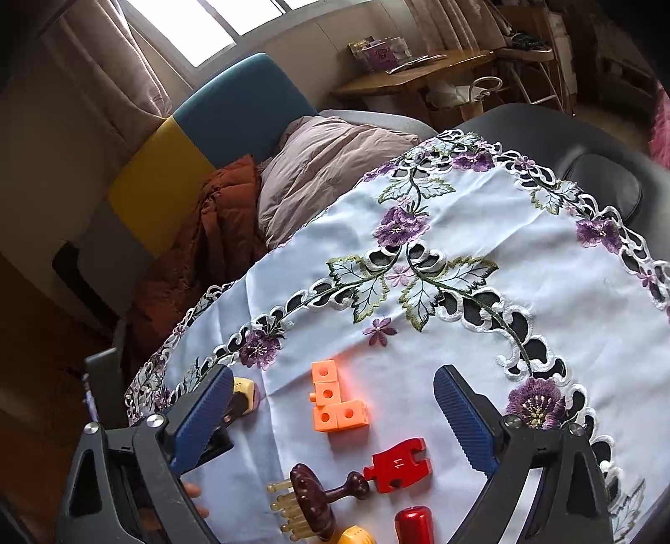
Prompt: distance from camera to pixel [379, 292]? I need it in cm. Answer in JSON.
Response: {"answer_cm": 24.5}

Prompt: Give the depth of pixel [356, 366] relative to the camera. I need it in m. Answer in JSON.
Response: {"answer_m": 0.217}

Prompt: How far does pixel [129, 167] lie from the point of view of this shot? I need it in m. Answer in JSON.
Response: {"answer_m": 0.602}

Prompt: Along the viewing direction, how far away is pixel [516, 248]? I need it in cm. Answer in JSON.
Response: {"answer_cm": 18.9}

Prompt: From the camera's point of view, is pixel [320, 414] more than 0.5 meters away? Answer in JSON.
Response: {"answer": false}

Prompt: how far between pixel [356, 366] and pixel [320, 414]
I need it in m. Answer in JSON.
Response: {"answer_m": 0.053}

